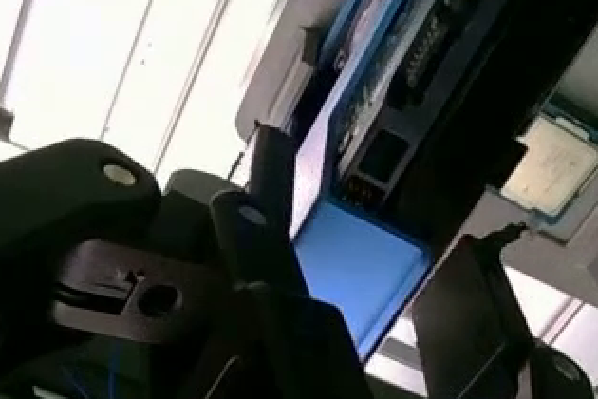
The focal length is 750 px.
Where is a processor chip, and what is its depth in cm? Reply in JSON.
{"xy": [564, 156], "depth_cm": 26.1}
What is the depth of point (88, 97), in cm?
27.7
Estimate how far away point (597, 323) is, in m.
0.32
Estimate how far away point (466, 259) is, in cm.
14.6
